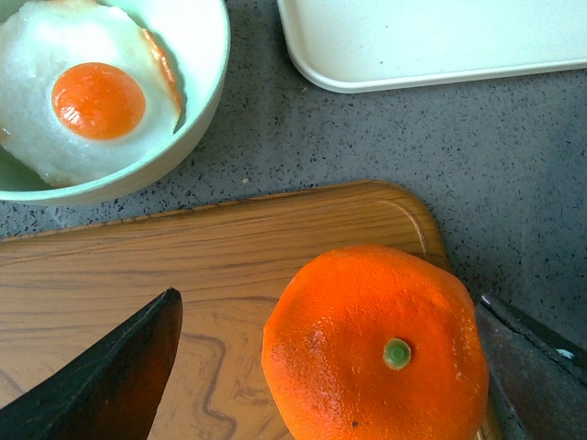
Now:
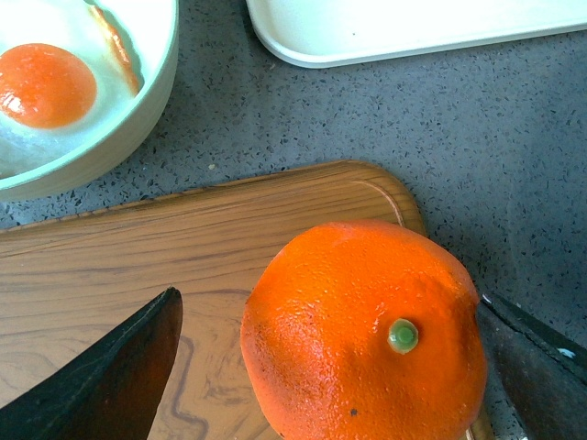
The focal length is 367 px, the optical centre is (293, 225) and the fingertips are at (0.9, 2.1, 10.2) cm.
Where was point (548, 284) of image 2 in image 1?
[560, 307]
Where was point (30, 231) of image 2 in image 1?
[79, 233]
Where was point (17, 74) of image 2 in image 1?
[79, 90]
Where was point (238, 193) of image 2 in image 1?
[270, 207]
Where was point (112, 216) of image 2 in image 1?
[154, 223]
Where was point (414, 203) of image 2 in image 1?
[434, 223]
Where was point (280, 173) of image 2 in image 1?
[309, 190]
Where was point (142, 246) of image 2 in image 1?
[181, 252]
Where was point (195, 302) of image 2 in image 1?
[228, 307]
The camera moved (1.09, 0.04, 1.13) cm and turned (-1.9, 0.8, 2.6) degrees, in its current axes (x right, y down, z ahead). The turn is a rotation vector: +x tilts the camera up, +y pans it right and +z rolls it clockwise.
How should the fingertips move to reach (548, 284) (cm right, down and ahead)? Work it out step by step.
In image 1: (560, 307)
Lens distortion: small
With the camera's turn undone = (560, 307) rotated by (1.9, -0.8, -2.6) degrees = (554, 282)
Parallax in x = 554 - 548 = 6 px, too small to triangulate
Depth by eye ~ 18.3 cm
Right of the camera ~ 12.9 cm
Down from the camera ~ 3.0 cm
Offset = (right, down, depth) - fingertips = (12.9, 3.0, 18.3) - (0.9, 2.1, 10.2) = (12.0, 0.9, 8.1) cm
Would the fingertips close on that exact spot? no
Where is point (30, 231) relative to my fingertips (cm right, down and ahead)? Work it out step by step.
In image 1: (79, 233)
Lens distortion: small
With the camera's turn undone = (79, 233) rotated by (1.9, -0.8, -2.6) degrees = (73, 231)
Parallax in x = 73 - 30 = 43 px
Pixels from centre = 73 - 293 = -220 px
Depth = (focal length * move right - pixels from centre * move ahead) / parallax = (367 * 1.09 - (-220) * 1.13) / 43 = (400.03 - (-248.6)) / 43 = 648.63 / 43 = 15.1 cm
Right of the camera = (x - centre x) * depth / focal length = (30 - 293) * 15.1 / 367 = -10.8 cm
Down from the camera = (y - centre y) * depth / focal length = (231 - 225) * 15.1 / 367 = 0.2 cm
Offset = (right, down, depth) - fingertips = (-10.8, 0.2, 15.1) - (0.9, 2.1, 10.2) = (-11.7, -1.9, 4.9) cm
Would the fingertips close on that exact spot? no
